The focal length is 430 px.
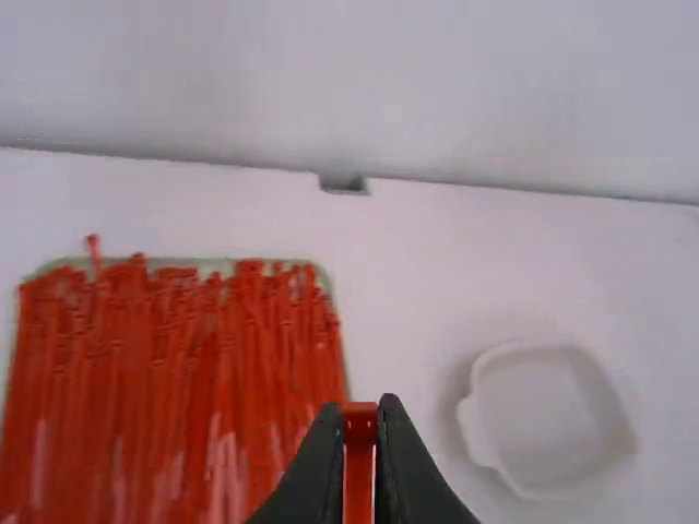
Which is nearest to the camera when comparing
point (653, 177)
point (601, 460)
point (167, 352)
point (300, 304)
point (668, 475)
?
point (167, 352)

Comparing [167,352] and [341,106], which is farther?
[341,106]

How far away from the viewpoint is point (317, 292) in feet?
1.408

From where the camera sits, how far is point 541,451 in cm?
43.7

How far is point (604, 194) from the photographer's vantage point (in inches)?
30.30

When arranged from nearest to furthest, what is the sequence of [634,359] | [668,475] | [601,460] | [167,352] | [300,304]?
[167,352] < [300,304] < [601,460] < [668,475] < [634,359]

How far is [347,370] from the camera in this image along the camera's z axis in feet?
1.340

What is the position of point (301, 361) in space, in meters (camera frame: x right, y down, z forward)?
(-0.051, 0.087, 0.386)

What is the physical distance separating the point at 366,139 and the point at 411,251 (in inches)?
5.87

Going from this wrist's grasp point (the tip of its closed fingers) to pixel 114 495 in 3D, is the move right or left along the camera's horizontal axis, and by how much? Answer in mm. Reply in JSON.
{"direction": "left", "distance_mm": 170}

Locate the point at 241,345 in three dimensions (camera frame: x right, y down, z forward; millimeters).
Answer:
(-103, 70, 375)

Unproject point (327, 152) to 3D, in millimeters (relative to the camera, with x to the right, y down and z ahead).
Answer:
(-39, -141, 528)

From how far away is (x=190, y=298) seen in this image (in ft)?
1.248

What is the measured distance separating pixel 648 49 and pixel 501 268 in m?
0.311

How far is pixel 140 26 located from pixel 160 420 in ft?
1.060

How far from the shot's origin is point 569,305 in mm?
568

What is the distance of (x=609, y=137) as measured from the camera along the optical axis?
2.073 feet

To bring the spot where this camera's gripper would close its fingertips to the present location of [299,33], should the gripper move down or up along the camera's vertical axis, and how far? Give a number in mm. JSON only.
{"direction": "up", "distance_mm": 250}

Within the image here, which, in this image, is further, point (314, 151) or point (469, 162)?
point (469, 162)

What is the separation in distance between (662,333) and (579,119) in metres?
0.328

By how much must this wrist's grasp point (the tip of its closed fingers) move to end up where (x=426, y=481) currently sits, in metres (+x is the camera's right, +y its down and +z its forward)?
(0.009, -0.004, -0.035)

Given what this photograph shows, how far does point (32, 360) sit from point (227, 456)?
162 millimetres

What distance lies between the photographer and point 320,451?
6.8 cm

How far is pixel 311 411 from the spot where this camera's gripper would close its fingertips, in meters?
0.292

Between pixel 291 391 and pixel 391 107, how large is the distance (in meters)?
0.330

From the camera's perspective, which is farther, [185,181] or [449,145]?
[449,145]

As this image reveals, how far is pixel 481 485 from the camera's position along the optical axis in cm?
39.8
